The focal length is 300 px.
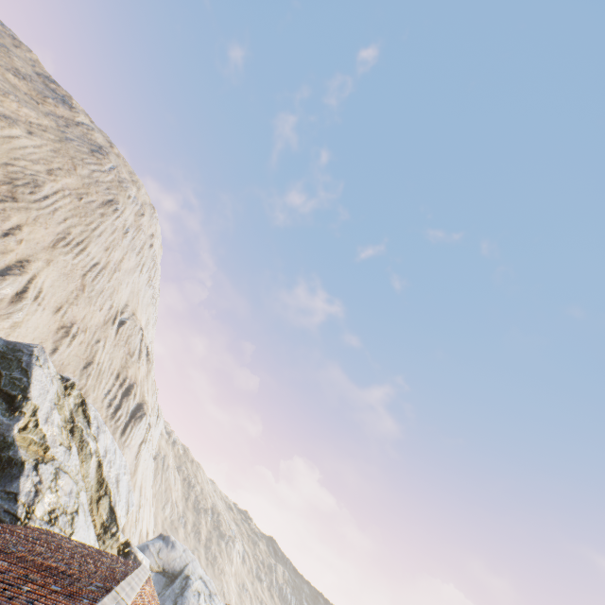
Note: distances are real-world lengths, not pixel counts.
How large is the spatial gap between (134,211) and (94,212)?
666 inches

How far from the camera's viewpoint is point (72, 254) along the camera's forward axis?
134 feet

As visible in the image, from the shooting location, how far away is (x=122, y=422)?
40000 mm

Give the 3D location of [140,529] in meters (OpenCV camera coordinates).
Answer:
(-20.67, 28.98, 38.56)

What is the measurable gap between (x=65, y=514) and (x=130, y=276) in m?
53.7

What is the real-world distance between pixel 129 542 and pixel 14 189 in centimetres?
3899

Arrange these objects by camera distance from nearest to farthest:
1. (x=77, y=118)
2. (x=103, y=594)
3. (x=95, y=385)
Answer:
(x=103, y=594) → (x=95, y=385) → (x=77, y=118)

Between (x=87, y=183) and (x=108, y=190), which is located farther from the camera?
(x=108, y=190)

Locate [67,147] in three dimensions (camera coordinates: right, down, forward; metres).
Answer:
(-38.12, -25.08, 49.09)

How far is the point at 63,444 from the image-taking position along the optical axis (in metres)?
14.7

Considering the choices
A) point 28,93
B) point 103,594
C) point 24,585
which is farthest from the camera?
point 28,93

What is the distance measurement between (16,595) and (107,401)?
41.9 metres

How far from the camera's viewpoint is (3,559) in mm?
5586

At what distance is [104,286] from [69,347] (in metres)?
14.6

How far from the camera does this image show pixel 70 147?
164 ft

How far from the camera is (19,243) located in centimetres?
3206

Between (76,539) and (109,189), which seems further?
(109,189)

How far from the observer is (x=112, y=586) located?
664 centimetres

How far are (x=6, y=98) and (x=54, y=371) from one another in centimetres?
4585

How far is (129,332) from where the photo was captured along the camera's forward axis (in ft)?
169

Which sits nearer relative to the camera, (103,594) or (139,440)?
(103,594)

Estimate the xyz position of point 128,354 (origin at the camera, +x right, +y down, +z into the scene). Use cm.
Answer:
(-2831, 836, 4909)

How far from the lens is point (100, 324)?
144 ft
